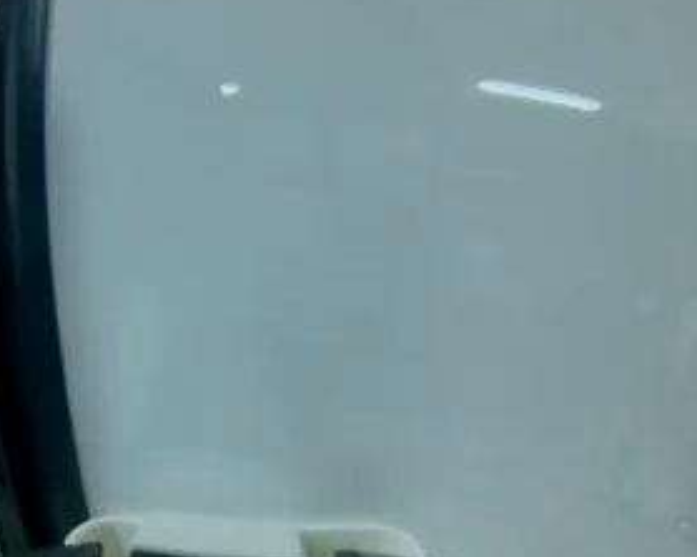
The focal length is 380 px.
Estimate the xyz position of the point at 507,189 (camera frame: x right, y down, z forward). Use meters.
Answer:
(0.047, -0.027, 0.117)

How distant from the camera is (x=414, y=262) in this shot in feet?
0.364

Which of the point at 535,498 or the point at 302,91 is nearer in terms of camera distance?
the point at 302,91

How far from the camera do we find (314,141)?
0.329 feet

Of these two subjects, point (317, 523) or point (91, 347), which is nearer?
point (91, 347)

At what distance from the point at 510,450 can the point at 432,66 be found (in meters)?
0.123

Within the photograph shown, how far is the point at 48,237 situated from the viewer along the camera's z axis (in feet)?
0.268

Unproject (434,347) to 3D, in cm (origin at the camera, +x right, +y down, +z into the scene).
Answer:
(2.6, 2.0, 11.5)

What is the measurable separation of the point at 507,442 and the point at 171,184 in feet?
0.442

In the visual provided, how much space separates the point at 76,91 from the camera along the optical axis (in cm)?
8.1

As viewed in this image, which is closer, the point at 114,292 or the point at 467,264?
the point at 114,292

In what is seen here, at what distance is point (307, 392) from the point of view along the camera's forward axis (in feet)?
0.346

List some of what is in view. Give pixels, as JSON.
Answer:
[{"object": "white whiteboard box", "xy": [219, 540]}]

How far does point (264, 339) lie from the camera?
101 mm

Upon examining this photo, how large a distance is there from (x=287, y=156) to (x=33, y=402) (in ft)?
0.332

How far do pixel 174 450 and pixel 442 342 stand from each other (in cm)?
8.7

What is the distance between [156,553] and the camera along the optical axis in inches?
2.52

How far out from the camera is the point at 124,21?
0.274 ft
